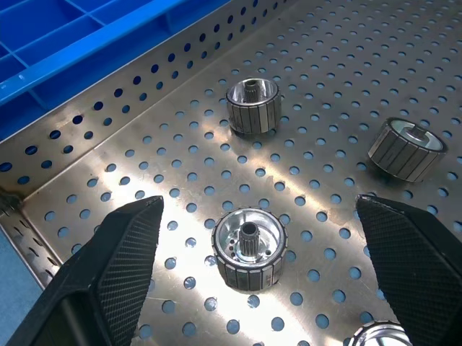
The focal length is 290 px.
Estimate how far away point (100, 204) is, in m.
0.193
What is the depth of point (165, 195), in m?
0.195
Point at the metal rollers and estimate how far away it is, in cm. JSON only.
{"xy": [250, 248], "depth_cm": 14.6}
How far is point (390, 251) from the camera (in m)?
0.081
